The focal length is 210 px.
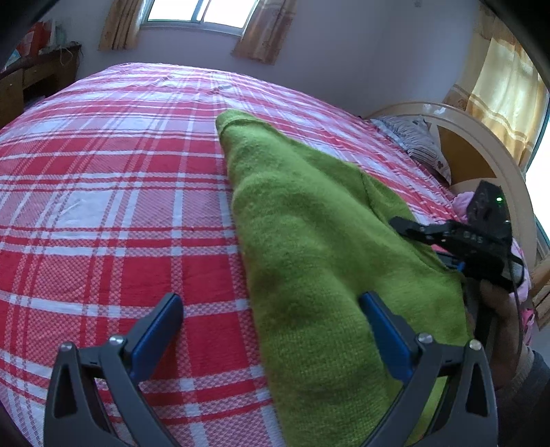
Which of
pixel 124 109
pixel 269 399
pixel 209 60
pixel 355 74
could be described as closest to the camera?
pixel 269 399

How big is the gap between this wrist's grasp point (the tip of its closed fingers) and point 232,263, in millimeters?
28

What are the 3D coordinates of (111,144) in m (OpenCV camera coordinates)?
(-0.174, -0.098, 0.167)

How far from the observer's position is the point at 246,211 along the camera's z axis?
0.13 metres

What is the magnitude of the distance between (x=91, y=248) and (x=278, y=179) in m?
0.13

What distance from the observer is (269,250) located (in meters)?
0.11

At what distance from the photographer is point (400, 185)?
405 millimetres

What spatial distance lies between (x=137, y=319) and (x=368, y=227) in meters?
0.17

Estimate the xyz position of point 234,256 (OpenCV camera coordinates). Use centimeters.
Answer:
(-2.2, 1.5, 13.7)

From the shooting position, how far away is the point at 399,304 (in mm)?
122

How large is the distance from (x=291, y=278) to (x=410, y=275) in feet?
0.38

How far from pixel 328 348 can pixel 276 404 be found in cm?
4.0

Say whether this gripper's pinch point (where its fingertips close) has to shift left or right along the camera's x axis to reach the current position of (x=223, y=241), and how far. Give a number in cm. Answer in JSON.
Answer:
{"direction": "left", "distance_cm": 3.1}

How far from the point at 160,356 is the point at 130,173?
0.15m

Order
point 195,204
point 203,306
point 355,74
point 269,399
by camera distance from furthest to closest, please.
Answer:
point 355,74 → point 195,204 → point 203,306 → point 269,399

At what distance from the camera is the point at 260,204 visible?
127mm

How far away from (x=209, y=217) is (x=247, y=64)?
6.278 ft

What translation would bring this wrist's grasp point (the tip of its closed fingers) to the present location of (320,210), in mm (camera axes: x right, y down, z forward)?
(34, -50, 1)

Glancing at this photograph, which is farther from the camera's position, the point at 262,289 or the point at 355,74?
the point at 355,74

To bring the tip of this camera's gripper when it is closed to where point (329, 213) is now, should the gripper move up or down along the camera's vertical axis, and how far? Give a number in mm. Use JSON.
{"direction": "up", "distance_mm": 48}

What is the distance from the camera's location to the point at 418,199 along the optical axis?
0.41 meters

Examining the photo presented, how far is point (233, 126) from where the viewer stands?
7.62 inches

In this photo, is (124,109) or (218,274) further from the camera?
(124,109)

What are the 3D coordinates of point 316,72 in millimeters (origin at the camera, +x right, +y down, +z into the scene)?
(444, -1522, 1503)

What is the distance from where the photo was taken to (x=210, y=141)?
23.1 centimetres

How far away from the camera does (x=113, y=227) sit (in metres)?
0.11

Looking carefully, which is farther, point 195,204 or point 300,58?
point 300,58
